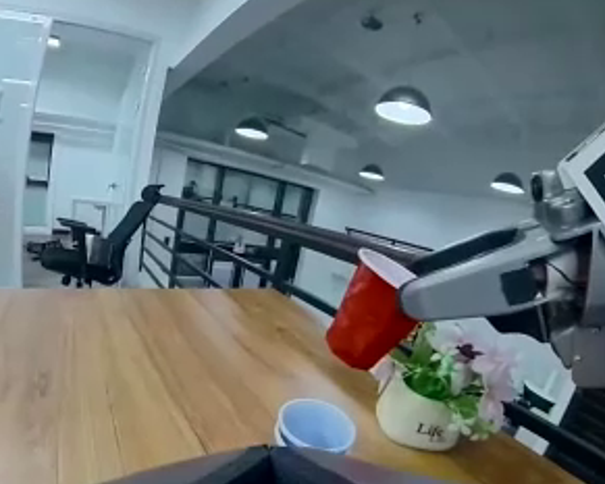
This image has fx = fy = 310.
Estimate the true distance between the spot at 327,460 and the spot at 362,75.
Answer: 5.0 m
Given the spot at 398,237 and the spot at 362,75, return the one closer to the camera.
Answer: the spot at 362,75
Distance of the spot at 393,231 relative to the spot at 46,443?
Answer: 6.3 m
